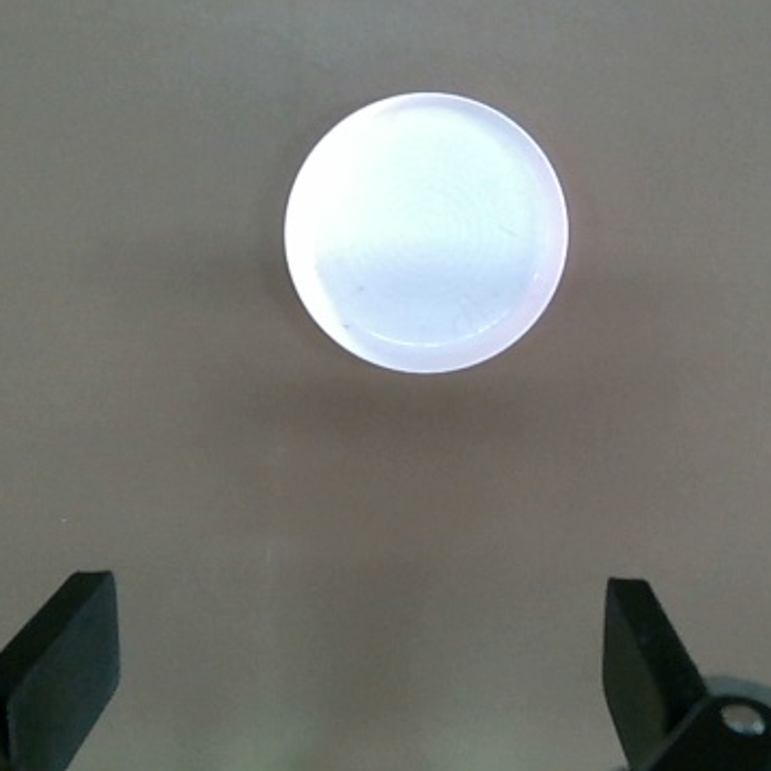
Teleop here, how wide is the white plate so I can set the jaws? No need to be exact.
7 inches
